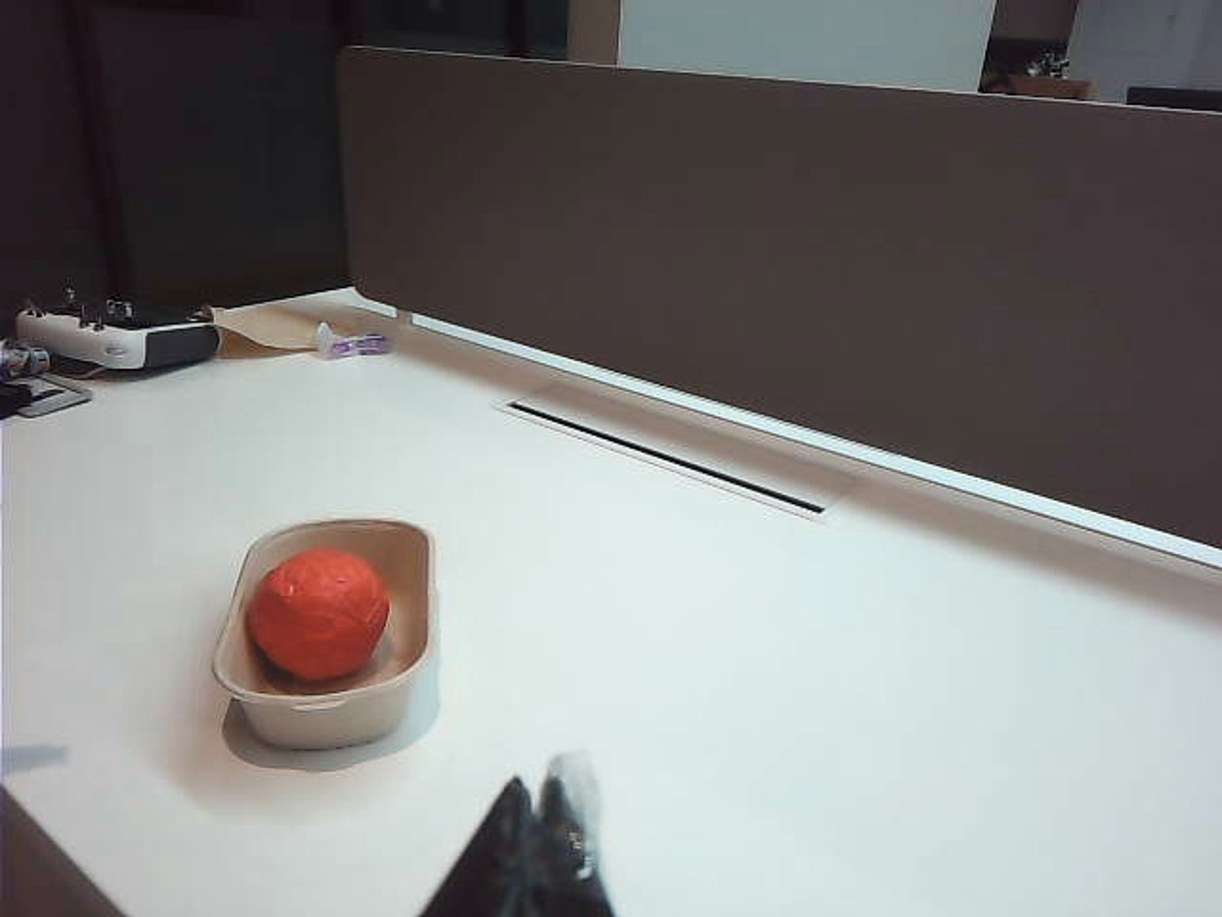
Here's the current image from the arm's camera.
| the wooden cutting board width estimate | not in frame |
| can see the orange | yes |
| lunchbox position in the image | (405, 631) |
